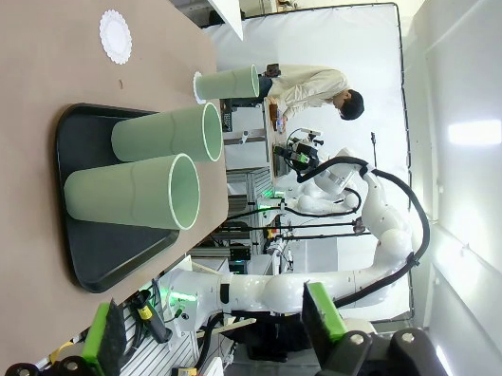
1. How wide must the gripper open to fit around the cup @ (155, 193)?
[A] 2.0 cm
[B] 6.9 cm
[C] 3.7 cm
[B] 6.9 cm
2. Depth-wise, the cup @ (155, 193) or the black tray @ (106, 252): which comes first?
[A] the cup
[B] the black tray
[A] the cup
